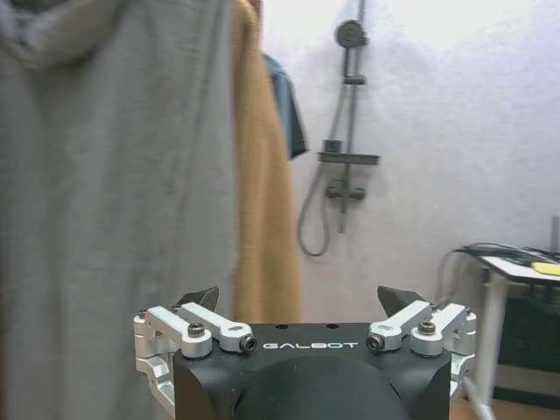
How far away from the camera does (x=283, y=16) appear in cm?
150.2

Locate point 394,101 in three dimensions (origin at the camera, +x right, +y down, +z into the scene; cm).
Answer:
(55.6, -48.5, 145.7)

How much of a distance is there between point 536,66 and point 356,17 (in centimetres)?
79.6

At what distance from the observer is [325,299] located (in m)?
1.615

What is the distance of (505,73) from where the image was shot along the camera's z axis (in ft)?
4.481

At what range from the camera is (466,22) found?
1371mm

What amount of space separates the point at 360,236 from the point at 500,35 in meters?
1.062

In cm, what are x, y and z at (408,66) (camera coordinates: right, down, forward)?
(61.1, -63.7, 143.1)

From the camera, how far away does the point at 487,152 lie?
4.614 ft

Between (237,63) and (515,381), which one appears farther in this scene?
(515,381)

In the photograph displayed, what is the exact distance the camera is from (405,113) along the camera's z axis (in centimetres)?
145.3

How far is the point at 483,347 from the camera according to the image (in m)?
1.280

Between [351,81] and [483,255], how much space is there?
2.988 feet

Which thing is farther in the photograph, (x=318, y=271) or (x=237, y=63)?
(x=318, y=271)

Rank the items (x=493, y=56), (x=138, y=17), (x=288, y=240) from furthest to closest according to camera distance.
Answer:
1. (x=493, y=56)
2. (x=288, y=240)
3. (x=138, y=17)

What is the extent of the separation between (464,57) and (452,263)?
0.930 m

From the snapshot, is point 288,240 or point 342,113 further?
point 342,113

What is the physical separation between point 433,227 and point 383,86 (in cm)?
70.0

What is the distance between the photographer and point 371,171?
4.942ft

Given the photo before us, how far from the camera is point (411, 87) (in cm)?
143.7

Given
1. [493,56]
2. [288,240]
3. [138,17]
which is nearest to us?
[138,17]

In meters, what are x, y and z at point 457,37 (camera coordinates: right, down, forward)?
(0.808, -0.748, 1.384)

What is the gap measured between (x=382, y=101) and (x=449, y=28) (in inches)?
16.05
